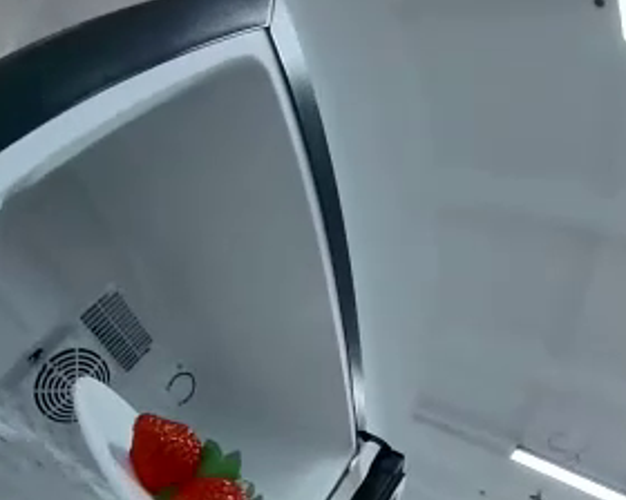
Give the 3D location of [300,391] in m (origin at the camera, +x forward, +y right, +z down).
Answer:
(0.308, -0.007, 0.133)

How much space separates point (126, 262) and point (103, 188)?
0.09 m

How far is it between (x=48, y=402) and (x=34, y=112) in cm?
28.5

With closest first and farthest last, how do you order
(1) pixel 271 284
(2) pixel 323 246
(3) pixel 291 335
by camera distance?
(2) pixel 323 246
(1) pixel 271 284
(3) pixel 291 335

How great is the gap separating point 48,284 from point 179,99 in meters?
0.20

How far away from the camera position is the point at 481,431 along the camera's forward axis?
3573mm

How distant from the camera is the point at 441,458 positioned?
4.17 metres

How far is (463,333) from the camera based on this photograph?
309.0cm

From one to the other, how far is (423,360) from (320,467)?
137.72 inches

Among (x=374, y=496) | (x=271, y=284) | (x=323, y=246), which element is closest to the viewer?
(x=323, y=246)

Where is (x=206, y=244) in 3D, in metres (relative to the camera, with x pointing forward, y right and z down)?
(0.237, -0.074, -0.006)

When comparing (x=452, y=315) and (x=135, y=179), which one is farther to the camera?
(x=452, y=315)

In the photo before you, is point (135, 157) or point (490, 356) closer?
point (135, 157)

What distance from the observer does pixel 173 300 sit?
32.1 cm

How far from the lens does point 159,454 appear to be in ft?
0.33

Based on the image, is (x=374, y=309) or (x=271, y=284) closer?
(x=271, y=284)

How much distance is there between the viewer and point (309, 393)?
0.30 m

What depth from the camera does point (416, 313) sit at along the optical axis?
305.0 centimetres

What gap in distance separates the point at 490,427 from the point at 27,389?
14.260 feet

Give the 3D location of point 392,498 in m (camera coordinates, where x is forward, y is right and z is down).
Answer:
(0.324, 0.108, 0.264)

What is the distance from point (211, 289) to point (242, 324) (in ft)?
0.14

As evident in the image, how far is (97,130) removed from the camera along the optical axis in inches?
3.60

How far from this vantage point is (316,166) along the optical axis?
0.19 m
